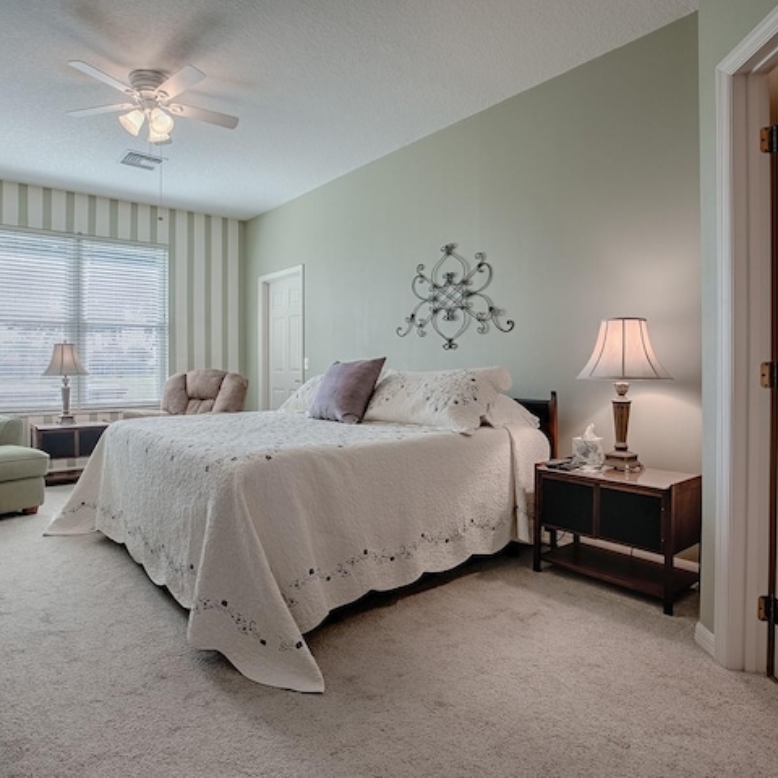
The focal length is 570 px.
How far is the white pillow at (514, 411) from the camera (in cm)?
311.6
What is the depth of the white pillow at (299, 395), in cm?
401.6
